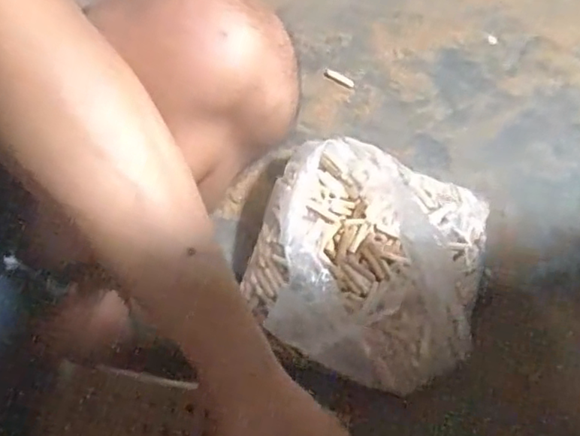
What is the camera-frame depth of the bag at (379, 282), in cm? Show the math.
Edges: (254, 245), (470, 346)
Physical size across the line of sight: about 27.2 cm
Size in pixels = sqrt((470 - 254)^2 + (346 - 245)^2) = 238 px
Focal length: about 570 px
Depth = focal length * physical size / size in pixels = 570 * 27.2 / 238 = 65.1 cm
